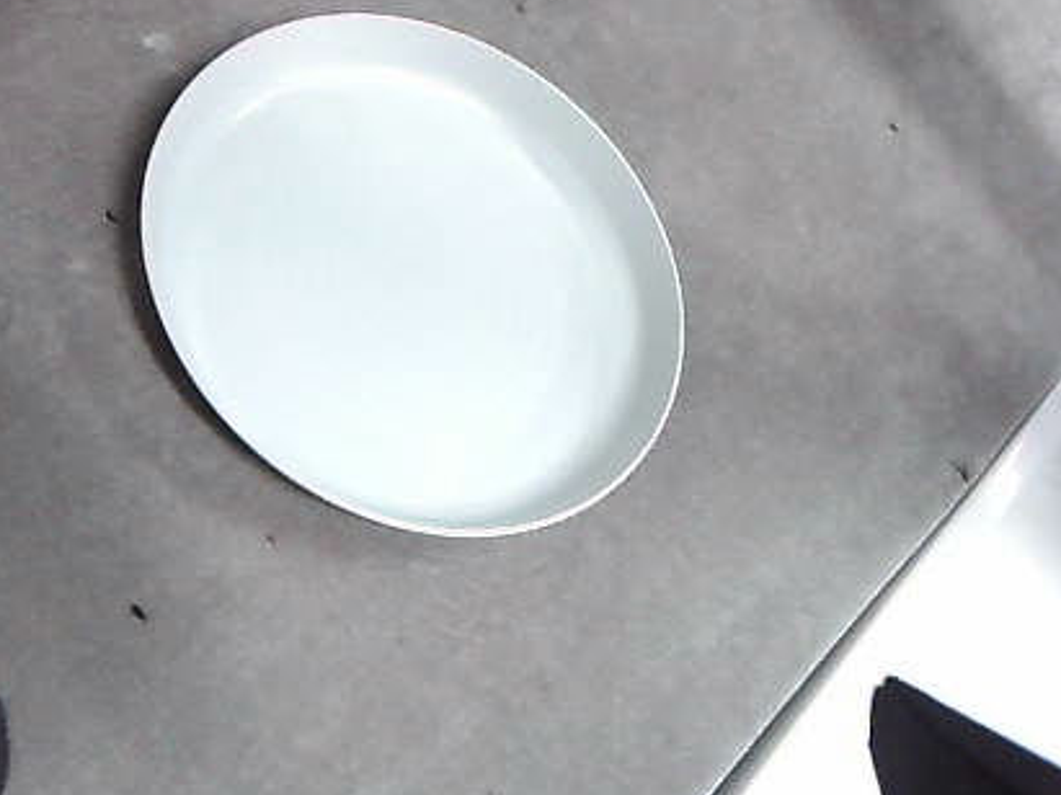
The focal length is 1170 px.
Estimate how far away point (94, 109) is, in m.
0.371
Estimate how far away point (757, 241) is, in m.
0.466
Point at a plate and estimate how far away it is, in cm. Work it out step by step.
Location: (409, 259)
Opposite edges: (206, 69), (619, 482)
Size in pixels = √((619 − 206)² + (482 − 69)²) = 584 px
Actual size ≈ 18.7 cm
Distance = focal length × actual size / size in pixels = 1170 × 18.7 / 584 = 37.5 cm
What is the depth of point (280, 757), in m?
0.321
